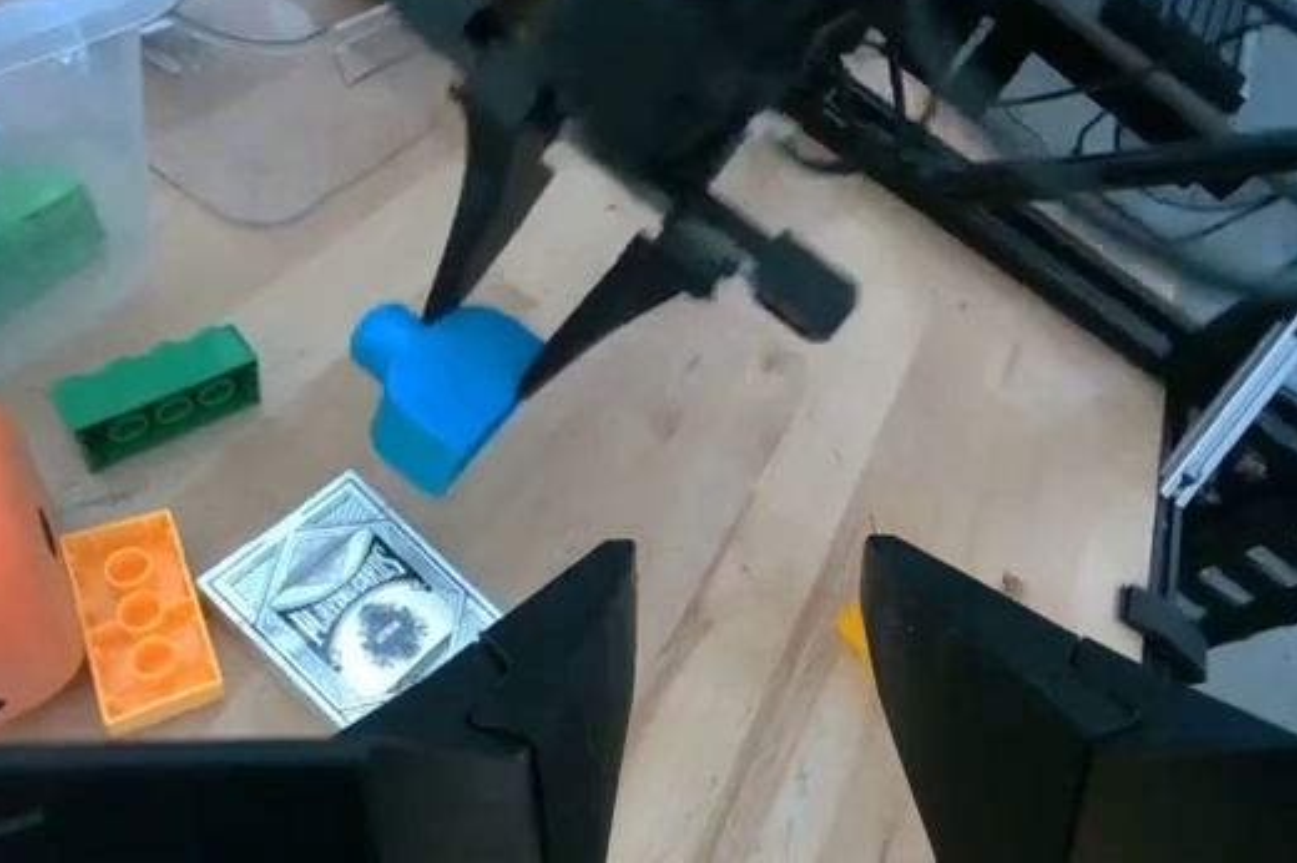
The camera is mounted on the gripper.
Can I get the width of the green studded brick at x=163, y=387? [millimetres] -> It measures about 33 mm.
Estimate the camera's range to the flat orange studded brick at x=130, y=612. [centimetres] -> Approximately 25.3 cm.
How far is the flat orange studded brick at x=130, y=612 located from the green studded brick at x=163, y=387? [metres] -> Somewhere around 0.080 m.
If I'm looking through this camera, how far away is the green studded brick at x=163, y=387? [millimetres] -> Estimated at 286 mm.
